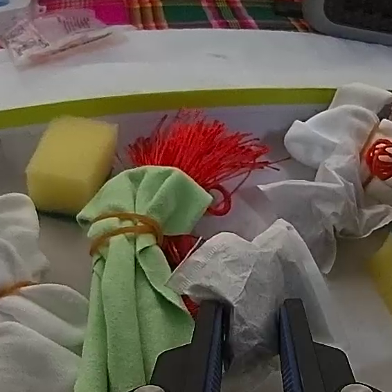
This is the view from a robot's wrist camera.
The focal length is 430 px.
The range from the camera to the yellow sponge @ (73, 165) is 0.160 metres.
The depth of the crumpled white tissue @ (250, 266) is 0.126 metres.
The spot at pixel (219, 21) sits 0.341 metres from the camera.
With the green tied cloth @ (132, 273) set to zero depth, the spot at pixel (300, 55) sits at 0.177 metres.
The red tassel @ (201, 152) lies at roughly 0.176 metres from the camera.
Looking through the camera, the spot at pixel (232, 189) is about 0.180 metres away.
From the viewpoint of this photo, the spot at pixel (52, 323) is 0.115 metres away.
